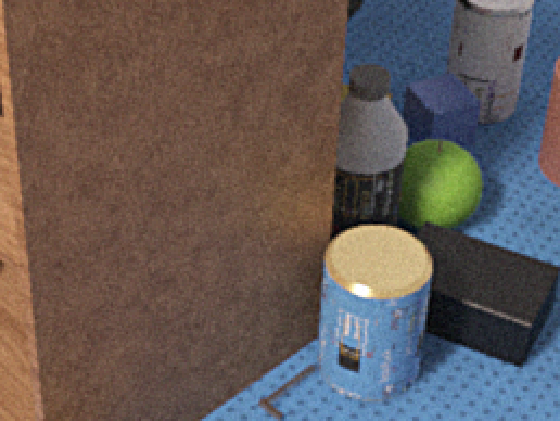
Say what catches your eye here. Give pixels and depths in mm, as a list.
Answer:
- box (487,294): 1084 mm

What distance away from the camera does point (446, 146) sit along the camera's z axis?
117.8 centimetres

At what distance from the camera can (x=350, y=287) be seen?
39.14 inches

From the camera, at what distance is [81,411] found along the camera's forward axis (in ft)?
3.03

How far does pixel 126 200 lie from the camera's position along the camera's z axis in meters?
0.85

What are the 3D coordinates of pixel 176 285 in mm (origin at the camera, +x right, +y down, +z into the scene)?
(-66, 48, 932)

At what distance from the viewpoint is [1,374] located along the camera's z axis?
41.46 inches

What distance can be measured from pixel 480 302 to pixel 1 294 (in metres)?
0.36

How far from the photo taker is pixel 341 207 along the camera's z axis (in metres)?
1.12

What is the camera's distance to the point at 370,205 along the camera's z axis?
3.672 feet

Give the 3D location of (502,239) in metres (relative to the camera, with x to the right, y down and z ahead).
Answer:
(0.180, 0.024, 1.199)

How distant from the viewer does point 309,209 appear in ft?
3.30
